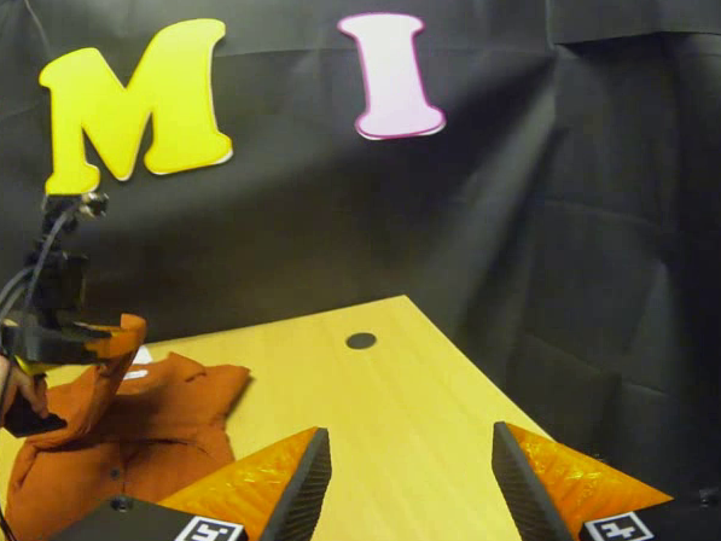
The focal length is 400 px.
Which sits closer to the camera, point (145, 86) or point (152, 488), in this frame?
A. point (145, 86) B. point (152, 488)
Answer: B.
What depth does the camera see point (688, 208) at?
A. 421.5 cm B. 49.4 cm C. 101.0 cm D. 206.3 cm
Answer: B.
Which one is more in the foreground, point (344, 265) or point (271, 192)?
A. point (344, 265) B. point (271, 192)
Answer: B.
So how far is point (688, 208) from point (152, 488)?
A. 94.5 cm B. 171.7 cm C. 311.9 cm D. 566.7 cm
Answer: A.
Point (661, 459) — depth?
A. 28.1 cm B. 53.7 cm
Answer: B.
